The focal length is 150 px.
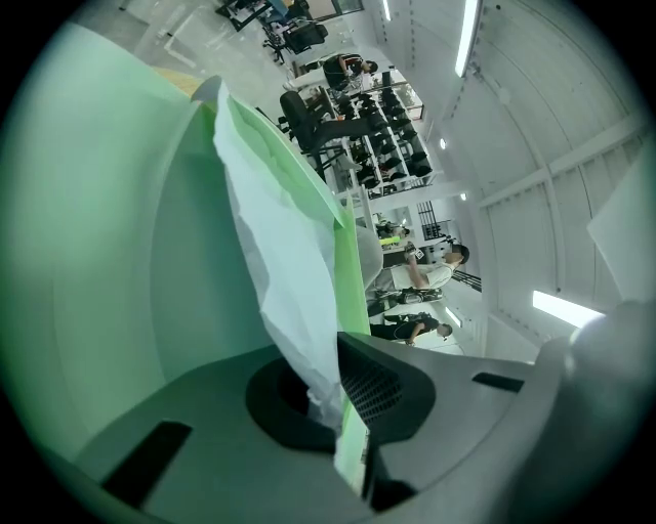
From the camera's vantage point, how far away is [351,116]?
7.095 feet

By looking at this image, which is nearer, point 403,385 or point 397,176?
point 403,385

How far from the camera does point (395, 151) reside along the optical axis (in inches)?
81.60

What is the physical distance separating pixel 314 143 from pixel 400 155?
1.601 metres

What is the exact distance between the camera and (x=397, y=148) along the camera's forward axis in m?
2.012

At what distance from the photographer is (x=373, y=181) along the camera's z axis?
2.147 meters

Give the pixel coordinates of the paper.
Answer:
(276,246)

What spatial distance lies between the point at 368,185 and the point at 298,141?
4.367 ft

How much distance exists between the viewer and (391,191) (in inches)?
101.45

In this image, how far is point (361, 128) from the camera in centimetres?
111.2

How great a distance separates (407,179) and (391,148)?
1.919ft

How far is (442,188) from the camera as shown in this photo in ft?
7.396

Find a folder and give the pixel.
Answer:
(104,204)

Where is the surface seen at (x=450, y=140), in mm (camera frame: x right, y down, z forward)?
(2409, -2375, 2150)

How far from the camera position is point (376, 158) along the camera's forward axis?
218.8 cm

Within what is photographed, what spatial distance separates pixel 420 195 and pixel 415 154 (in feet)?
2.488

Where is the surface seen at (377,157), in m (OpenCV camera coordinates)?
(0.781, -1.665, 2.186)
